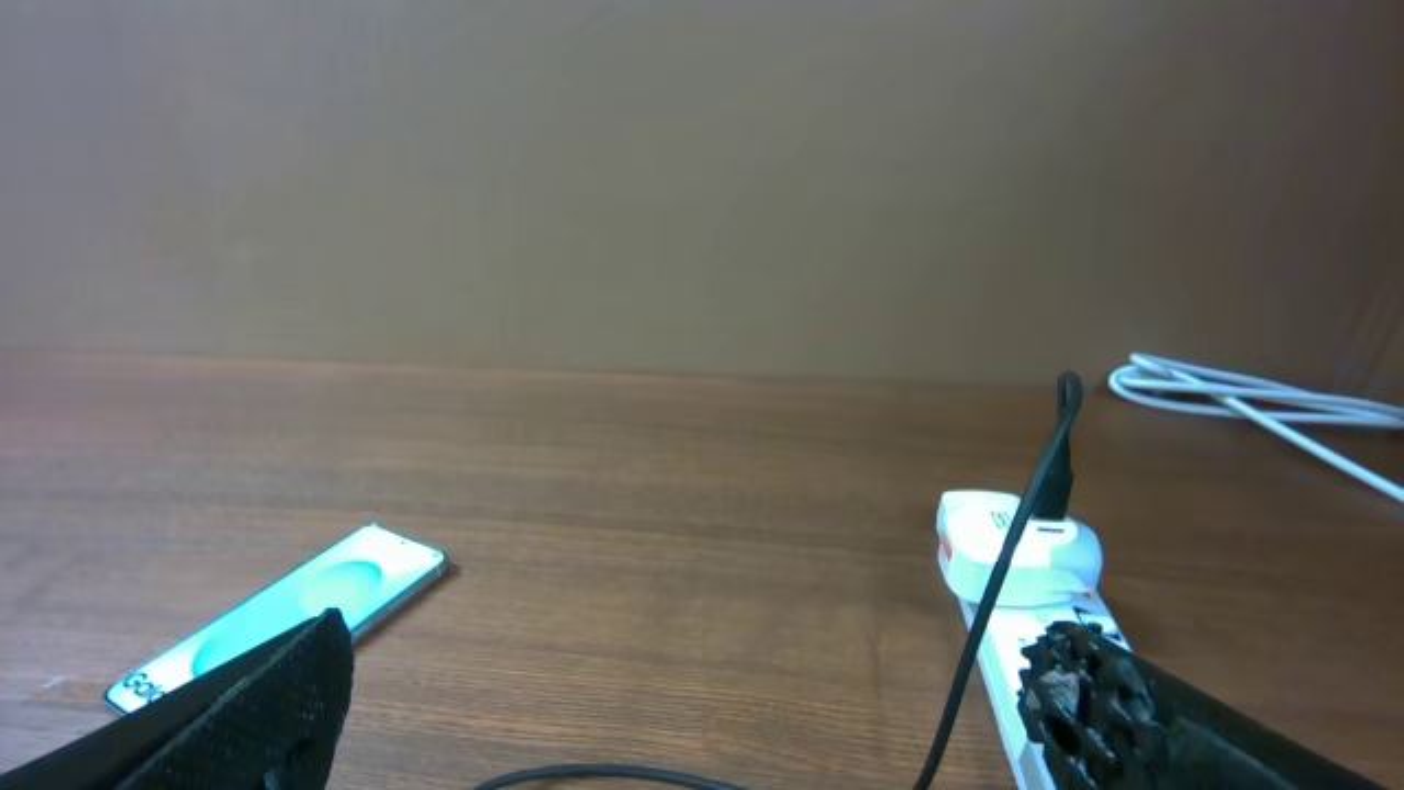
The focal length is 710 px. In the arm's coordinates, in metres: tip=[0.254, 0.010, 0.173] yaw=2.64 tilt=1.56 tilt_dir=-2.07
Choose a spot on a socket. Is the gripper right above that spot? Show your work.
Socket: at (1018, 565)
Where the gripper would land: below the picture
Error right in the picture ≈ 0.147 m
Error up in the picture ≈ 0.189 m
Picture right, in the arm's axes = (cos(yaw), sin(yaw)) = (cos(2.64), sin(2.64)) = (-0.877, 0.481)
Picture up, in the arm's axes = (-sin(yaw), cos(yaw)) = (-0.481, -0.877)
Move = error right × picture right + error up × picture up = 0.147 × (-0.877, 0.481) + 0.189 × (-0.481, -0.877) = (-0.220, -0.095) m
Target = tip + move = (0.254, 0.010) + (-0.220, -0.095) = (0.034, -0.085) m
Distance to move = √((-0.220)² + (-0.095)²) = 0.240 m
Lined up (within 0.02 m)? 0.240 ≥ 0.02, so no
